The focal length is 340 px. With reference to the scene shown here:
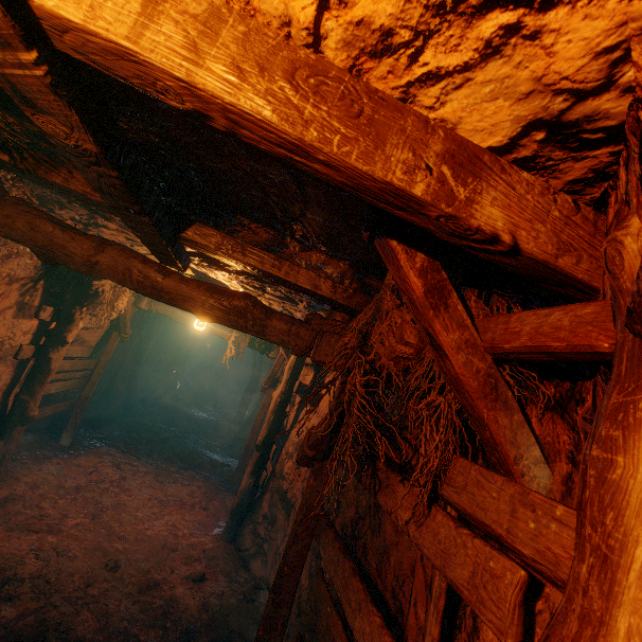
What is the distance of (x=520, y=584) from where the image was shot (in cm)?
123

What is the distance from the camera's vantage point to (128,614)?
159 inches

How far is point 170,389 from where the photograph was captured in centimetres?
1984

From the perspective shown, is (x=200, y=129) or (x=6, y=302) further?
(x=6, y=302)

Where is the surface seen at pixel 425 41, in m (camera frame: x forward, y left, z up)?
(0.96, -0.30, 0.80)

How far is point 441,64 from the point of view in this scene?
3.31 feet

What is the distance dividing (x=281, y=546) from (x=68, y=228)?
5421mm

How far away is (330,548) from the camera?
106 inches

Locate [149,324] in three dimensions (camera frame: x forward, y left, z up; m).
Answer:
(13.23, 6.67, -0.14)

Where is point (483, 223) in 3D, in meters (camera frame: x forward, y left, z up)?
(1.09, -0.53, 0.32)

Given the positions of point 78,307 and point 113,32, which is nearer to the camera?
point 113,32

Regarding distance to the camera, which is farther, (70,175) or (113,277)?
(113,277)

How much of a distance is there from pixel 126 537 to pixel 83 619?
6.71 ft

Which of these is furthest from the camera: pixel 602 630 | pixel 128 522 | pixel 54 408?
pixel 54 408

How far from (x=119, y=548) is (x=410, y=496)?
5.54 meters

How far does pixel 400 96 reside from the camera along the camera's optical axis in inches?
46.2

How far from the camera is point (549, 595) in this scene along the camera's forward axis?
1363mm

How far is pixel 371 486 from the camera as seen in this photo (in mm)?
2450

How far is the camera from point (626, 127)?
97 cm

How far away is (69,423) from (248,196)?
862cm

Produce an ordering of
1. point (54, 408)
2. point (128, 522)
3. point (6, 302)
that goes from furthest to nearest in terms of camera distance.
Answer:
point (54, 408)
point (128, 522)
point (6, 302)

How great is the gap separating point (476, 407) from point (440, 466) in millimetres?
379

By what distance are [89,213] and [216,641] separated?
18.6 ft
